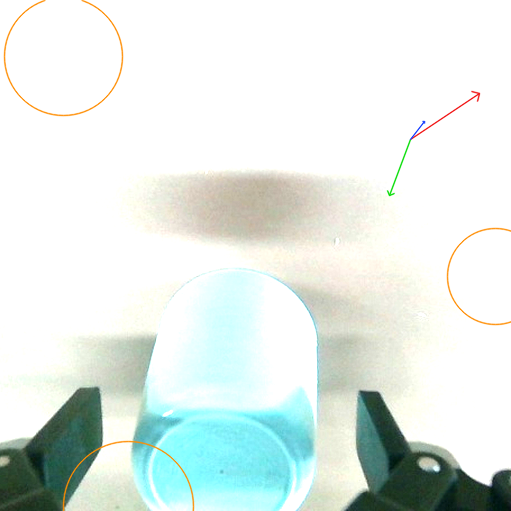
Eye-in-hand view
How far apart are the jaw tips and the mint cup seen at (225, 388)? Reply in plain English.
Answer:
Around 51 mm, I'd say.
